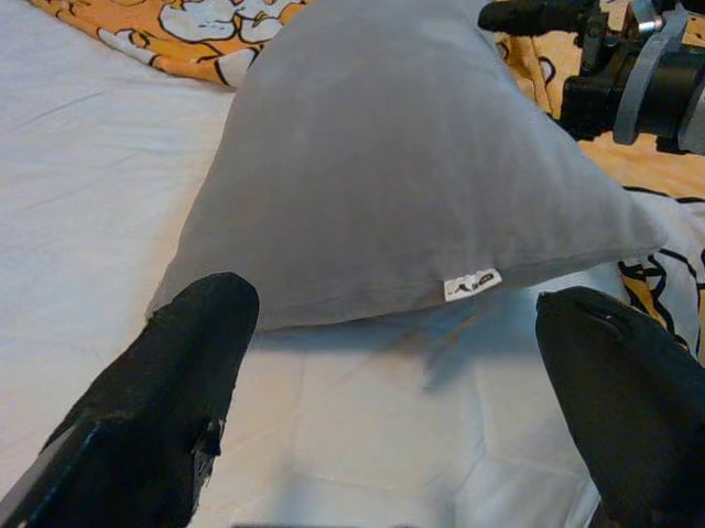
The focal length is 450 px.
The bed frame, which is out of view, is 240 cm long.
1. What depth does the camera see point (462,253) at? Tell me briefly.
23.3 cm.
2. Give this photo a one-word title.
Bedding
3. From where this photo was taken, how far away is the small sewn tag at (474,283)? Tell me briefly.
Approximately 23.2 cm.
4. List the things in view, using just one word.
Pillow
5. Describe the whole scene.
A grey cushion with a small white label on its seam rests on a white sheet. Orange fabric with a cartoon print lies behind it. Two dark gripper fingers reach in from the bottom corners, and part of another black and grey mechanical device shows at the top right.
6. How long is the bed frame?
240 cm
